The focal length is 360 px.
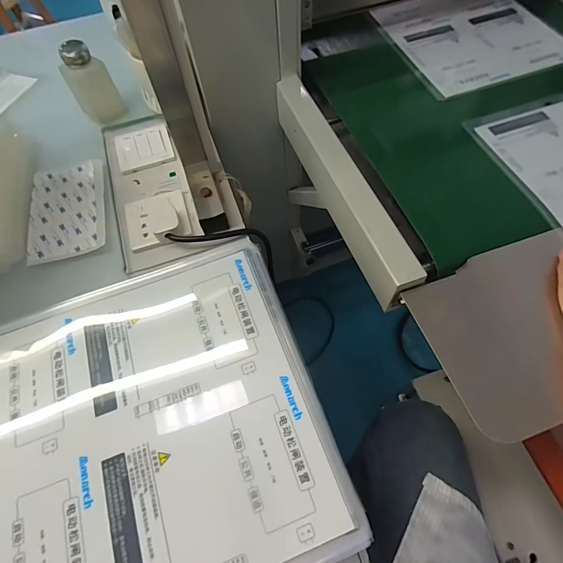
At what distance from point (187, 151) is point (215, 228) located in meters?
0.117

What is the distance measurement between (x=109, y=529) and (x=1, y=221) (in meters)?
0.386

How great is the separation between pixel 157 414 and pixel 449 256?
1.210 feet

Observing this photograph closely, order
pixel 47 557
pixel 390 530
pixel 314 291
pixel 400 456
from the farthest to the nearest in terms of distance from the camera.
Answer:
pixel 314 291 → pixel 400 456 → pixel 390 530 → pixel 47 557

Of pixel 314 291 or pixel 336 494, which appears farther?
pixel 314 291

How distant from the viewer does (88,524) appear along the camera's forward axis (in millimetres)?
283

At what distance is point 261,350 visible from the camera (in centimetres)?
33.9

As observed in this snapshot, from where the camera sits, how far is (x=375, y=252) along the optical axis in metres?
0.431

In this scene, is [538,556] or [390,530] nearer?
[390,530]

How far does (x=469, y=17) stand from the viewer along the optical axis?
694mm

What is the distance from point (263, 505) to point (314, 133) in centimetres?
46.8

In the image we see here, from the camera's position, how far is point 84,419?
1.033 feet

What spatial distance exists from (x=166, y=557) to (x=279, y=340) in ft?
0.616

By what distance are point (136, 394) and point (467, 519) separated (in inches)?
16.20

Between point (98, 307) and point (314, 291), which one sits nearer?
point (98, 307)

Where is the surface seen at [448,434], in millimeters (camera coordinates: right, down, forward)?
(234, 214, 502)

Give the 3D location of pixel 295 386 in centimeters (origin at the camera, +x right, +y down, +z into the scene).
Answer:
(1.2, 9.4, 31.9)

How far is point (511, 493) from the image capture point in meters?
0.578

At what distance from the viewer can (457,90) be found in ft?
1.941

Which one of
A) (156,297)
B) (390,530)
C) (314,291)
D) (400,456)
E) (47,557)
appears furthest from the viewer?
(314,291)

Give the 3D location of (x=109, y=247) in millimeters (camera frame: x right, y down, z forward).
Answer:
(-232, -46, 486)

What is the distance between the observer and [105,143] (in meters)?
0.593

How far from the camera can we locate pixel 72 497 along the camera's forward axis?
290 millimetres
